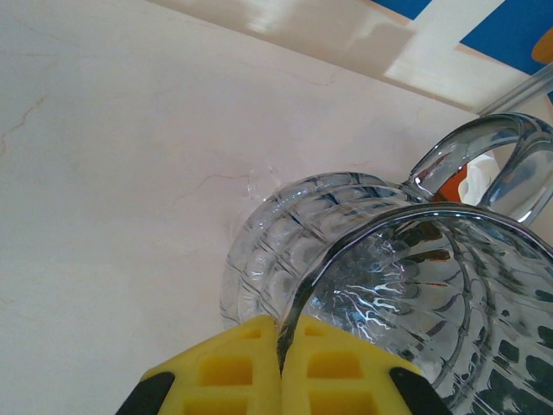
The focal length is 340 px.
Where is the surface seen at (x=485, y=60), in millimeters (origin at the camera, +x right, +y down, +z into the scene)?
(447, -314, 722)

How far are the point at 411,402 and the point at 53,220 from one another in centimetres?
38.8

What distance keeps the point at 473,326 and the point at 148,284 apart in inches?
12.50

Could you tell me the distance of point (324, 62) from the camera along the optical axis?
0.658 metres

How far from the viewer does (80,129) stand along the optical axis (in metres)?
0.398

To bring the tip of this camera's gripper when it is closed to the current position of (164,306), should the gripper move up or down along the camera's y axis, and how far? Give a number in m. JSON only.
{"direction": "down", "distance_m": 0.072}

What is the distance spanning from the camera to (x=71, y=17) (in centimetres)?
45.2

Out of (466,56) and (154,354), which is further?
(466,56)

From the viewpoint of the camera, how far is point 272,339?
0.077 meters

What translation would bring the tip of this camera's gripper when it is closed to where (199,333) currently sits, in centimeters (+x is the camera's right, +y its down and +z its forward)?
(-8.6, 10.2, 27.4)

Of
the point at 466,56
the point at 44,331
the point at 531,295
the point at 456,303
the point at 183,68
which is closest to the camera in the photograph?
the point at 531,295

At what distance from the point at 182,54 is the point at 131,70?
0.285ft

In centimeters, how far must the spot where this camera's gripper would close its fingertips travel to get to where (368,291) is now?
6.4

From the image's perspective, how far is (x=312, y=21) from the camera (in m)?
0.599

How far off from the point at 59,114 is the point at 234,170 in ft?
0.717

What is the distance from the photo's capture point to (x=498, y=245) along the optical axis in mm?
116

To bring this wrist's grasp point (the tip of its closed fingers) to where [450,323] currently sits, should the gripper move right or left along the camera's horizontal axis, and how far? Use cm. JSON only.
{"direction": "right", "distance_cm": 7.1}

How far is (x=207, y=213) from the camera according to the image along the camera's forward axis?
0.427 metres

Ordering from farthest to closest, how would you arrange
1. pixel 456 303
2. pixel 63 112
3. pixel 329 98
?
pixel 329 98, pixel 63 112, pixel 456 303

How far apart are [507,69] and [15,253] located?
94.4cm

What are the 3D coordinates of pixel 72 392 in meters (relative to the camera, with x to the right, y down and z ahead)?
(-0.183, 0.165, 0.301)

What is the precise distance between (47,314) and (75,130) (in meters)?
0.206

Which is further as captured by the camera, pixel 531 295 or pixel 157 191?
pixel 157 191

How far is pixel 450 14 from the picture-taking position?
2.004ft

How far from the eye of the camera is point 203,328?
0.372 meters

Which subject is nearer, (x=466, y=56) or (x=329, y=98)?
(x=329, y=98)

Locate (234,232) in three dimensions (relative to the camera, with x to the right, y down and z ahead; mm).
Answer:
(-54, 32, 433)
